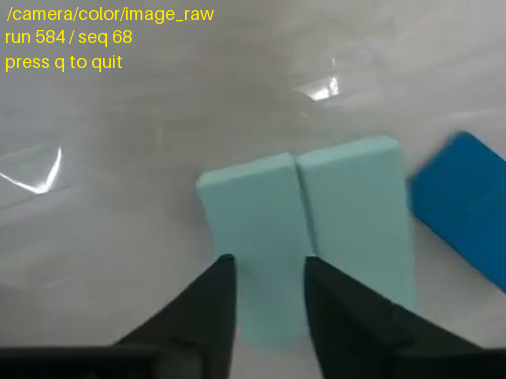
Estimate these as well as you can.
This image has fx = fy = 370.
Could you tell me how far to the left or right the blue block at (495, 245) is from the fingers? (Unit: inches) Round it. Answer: 3 in right
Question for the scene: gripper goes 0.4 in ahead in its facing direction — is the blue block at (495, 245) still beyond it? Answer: Yes
